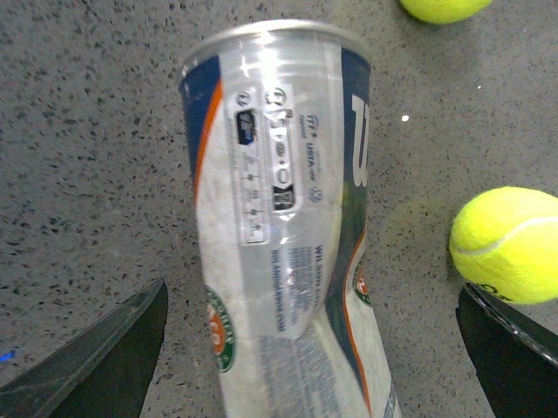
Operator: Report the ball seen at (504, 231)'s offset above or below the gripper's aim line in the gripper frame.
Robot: down by 2.9 cm
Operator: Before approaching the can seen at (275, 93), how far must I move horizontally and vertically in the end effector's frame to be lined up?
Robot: left by 0.9 cm, then up by 5.1 cm
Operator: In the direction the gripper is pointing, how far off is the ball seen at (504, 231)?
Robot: 7.6 cm
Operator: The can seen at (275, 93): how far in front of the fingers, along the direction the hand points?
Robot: 2.2 cm
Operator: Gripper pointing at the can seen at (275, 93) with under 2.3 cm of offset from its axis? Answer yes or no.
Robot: no
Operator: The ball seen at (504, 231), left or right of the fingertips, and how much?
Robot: right by 11.0 cm
